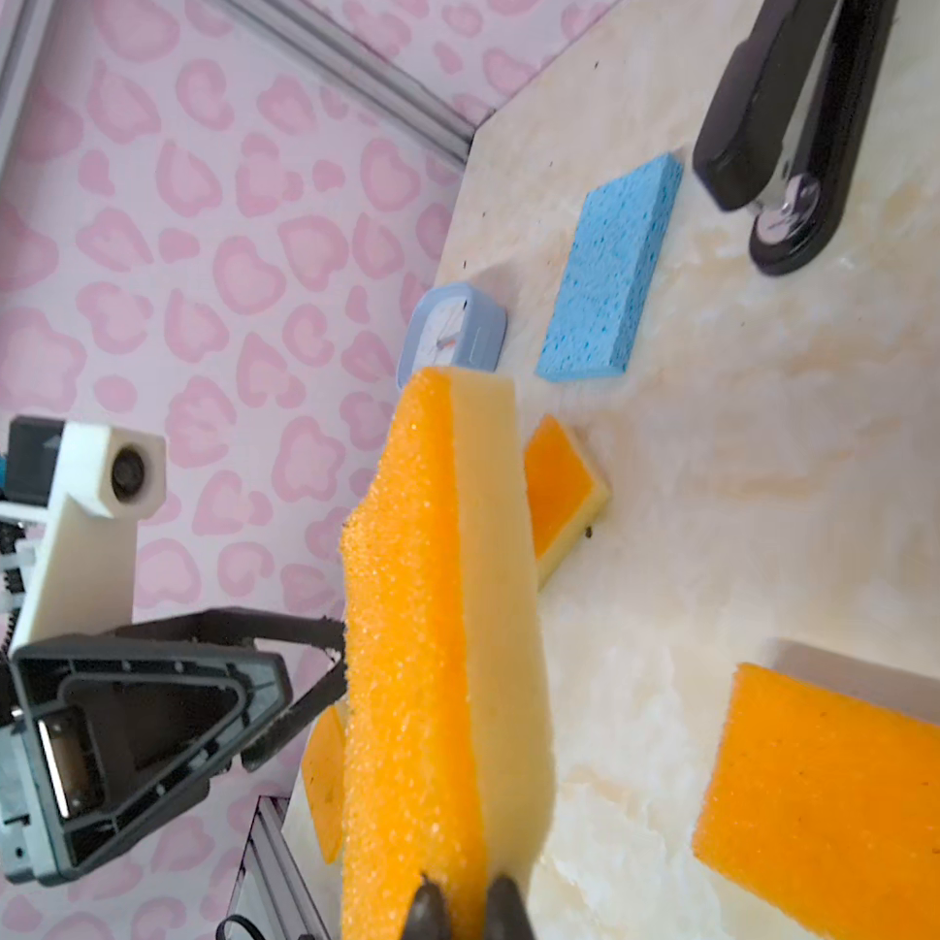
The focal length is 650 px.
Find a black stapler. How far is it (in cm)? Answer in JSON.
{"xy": [773, 150], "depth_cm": 26.3}
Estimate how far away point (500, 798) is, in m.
0.09
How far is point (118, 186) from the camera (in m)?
0.61
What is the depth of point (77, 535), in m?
0.23
